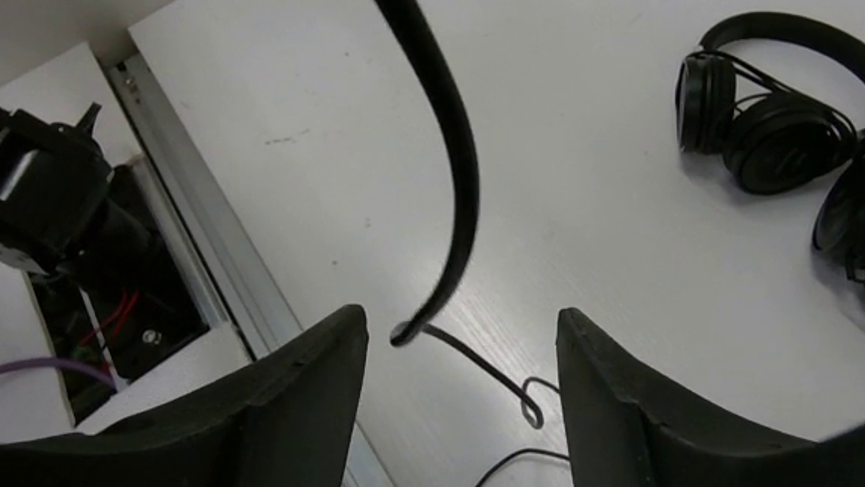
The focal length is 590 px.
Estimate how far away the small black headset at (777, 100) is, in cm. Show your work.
Physical size ≈ 12.9 cm
Edge pixels: (698, 49), (856, 150)
Apparent size = √((856 − 698)² + (150 − 49)²) = 188 px
Depth = focal length × physical size / apparent size = 590 × 12.9 / 188 = 40.5 cm
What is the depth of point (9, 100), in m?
0.586
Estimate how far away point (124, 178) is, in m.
0.519
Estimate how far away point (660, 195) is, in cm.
43.5
